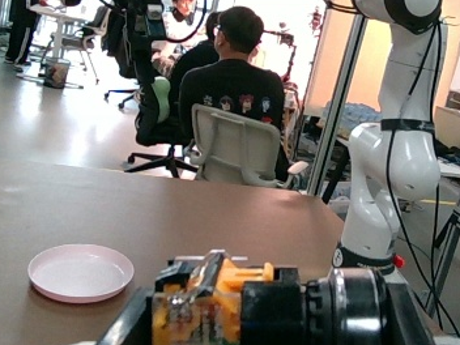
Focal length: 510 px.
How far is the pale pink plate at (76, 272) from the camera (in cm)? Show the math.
Real size: about 17.9 cm
Edge pixels: (29, 273), (132, 273)
Apparent size = 132 - 29 = 103 px
Distance = focal length * real size / apparent size = 510 * 17.9 / 103 = 88.6 cm
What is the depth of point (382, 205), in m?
1.020
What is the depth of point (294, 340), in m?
0.137
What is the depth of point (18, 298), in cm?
84.6
